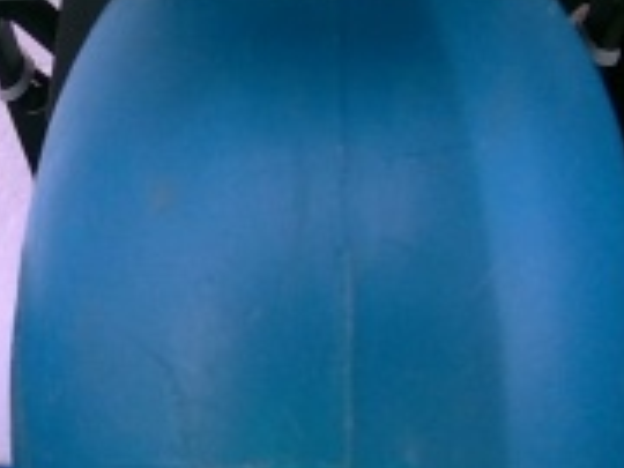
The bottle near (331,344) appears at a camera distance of 6.0 cm.
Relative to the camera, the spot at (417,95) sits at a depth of 6.4 cm.
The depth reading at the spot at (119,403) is 5.9 cm.
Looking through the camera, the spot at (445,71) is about 6.5 cm away.
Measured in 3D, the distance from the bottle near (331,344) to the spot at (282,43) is 2.5 cm.
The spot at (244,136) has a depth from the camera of 6.1 cm.
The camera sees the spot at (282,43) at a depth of 6.3 cm.
